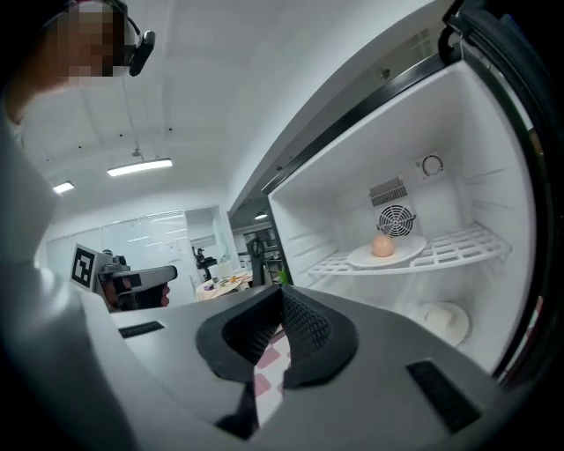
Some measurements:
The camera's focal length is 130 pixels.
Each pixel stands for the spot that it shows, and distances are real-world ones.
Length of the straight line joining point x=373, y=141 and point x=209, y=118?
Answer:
Approximately 322 cm
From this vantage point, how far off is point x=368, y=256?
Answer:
Approximately 23 cm
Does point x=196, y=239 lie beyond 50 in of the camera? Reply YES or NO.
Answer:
YES
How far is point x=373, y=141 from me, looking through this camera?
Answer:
Approximately 15 cm
